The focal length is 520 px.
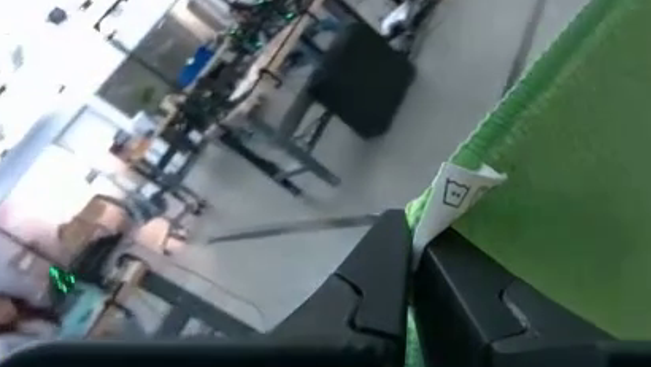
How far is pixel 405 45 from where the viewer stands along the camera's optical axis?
12.688 ft

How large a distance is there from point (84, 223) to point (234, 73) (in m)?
1.613

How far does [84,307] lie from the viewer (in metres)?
3.800

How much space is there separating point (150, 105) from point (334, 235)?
2.255 meters

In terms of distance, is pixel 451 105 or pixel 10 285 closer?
pixel 451 105

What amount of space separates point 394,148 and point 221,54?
168.2 cm

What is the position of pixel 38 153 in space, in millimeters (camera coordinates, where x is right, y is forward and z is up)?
(-2301, 4333, 252)

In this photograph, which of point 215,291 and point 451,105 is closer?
point 451,105

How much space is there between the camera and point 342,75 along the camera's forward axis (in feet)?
11.083

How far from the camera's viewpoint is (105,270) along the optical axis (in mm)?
4019

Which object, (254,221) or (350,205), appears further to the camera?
(254,221)

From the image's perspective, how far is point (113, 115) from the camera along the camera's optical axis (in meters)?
4.434

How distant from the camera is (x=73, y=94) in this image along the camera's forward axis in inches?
175.05

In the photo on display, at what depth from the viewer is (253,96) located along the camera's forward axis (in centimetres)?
349.3

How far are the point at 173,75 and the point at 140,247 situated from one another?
1420 millimetres

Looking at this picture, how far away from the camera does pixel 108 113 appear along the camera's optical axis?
14.550ft

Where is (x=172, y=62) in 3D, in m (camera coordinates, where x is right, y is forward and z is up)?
(-1.275, 4.363, 1.015)

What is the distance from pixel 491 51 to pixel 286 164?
176.2 cm

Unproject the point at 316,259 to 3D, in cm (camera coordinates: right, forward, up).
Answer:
(-4.5, 313.5, -45.1)

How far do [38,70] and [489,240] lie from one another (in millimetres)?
4987

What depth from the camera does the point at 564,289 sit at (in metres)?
0.107
